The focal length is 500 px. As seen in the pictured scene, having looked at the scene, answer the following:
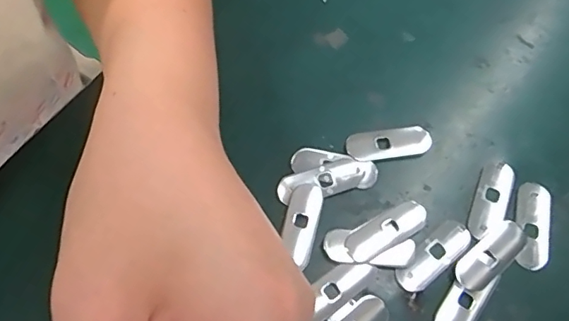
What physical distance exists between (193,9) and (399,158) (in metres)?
0.147

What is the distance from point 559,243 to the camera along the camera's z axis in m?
0.281

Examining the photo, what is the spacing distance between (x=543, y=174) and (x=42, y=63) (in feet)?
0.932

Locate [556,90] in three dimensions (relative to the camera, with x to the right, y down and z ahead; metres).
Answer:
(0.175, -0.045, 0.320)

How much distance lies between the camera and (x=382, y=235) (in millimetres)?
278

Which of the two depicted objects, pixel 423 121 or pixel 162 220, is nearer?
pixel 162 220

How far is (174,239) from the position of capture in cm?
12.6

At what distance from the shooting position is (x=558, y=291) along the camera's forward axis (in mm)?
273

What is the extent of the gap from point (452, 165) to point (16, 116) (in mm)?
242

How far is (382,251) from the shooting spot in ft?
0.904

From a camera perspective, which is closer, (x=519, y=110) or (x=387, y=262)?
(x=387, y=262)

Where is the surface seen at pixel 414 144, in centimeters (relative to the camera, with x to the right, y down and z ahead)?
(7.8, -1.0, 30.0)

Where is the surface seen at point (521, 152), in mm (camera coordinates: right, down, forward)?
(143, -5, 301)

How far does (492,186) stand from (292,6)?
0.176 meters

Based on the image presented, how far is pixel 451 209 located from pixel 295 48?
143 millimetres

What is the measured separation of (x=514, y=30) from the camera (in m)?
0.336

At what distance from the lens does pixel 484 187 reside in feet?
0.962

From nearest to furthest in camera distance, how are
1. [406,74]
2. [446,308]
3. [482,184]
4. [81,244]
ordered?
1. [81,244]
2. [446,308]
3. [482,184]
4. [406,74]

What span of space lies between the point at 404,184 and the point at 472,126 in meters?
0.059

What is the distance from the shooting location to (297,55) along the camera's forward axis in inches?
12.95

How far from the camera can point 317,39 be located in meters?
0.334

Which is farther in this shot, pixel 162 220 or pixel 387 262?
pixel 387 262

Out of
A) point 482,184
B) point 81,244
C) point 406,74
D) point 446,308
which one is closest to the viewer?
point 81,244
